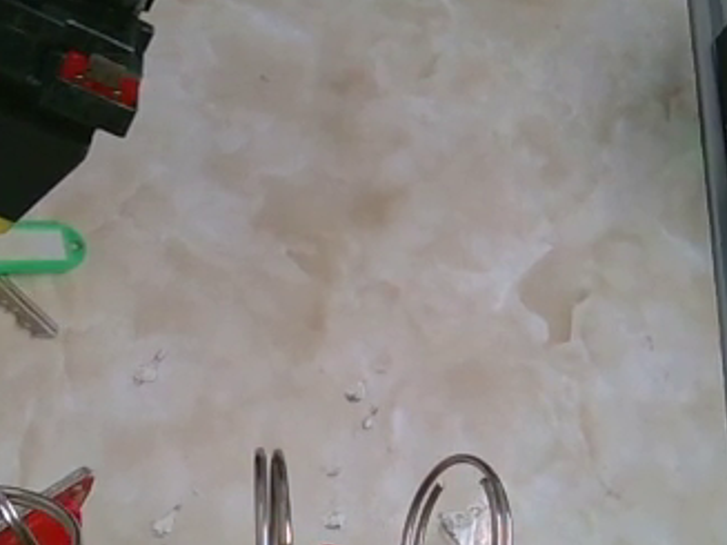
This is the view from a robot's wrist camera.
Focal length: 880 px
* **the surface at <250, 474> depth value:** 277 millimetres
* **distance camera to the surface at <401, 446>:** 299 millimetres
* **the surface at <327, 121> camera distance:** 376 millimetres
